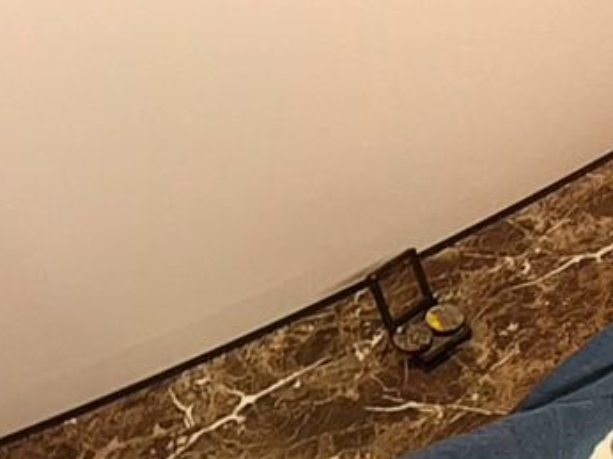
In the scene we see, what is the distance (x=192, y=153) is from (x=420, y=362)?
33.3 centimetres

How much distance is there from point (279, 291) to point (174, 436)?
0.228m

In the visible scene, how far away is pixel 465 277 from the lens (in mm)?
749

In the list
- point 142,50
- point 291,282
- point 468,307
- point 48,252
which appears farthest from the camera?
point 291,282

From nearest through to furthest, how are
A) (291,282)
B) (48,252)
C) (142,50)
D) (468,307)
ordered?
(142,50) < (48,252) < (468,307) < (291,282)

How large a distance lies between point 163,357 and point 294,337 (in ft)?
0.544

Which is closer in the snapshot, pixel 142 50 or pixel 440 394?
pixel 142 50

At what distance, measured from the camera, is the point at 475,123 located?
2.559ft

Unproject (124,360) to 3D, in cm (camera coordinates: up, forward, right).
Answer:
(-16.1, 70.9, -22.0)

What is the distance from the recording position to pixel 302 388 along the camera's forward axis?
0.651 metres

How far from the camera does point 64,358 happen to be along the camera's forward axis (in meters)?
0.672

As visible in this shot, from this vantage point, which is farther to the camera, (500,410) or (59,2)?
(500,410)

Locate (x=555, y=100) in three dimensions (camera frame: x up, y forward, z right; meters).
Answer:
(0.186, 0.831, 0.368)

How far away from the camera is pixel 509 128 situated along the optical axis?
0.813 meters

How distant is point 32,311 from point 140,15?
0.344 m

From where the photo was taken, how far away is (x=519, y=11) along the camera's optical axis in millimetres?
735

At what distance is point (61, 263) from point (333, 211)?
0.328m

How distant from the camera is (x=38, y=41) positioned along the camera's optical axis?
1.667ft

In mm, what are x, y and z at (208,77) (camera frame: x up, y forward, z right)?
(155, 598, -98)

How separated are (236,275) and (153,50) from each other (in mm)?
289

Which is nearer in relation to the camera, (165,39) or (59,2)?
(59,2)

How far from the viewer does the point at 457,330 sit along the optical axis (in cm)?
66.3

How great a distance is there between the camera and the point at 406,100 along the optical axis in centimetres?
71.7
